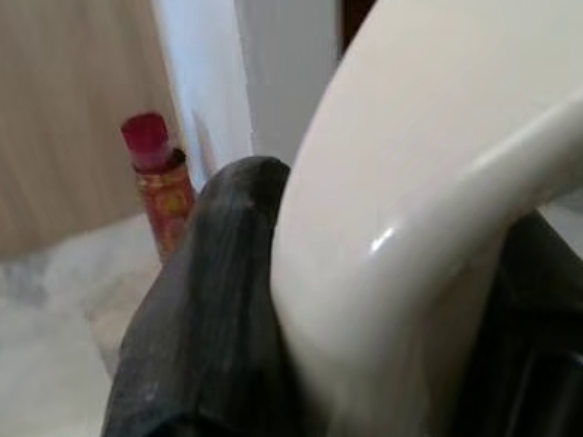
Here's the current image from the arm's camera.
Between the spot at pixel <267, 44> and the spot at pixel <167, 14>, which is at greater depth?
The spot at pixel <167, 14>

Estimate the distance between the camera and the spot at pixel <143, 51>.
1148 mm

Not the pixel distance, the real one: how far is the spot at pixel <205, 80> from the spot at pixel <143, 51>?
264 mm

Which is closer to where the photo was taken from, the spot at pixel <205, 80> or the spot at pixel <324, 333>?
The spot at pixel <324, 333>

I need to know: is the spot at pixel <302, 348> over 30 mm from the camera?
Yes

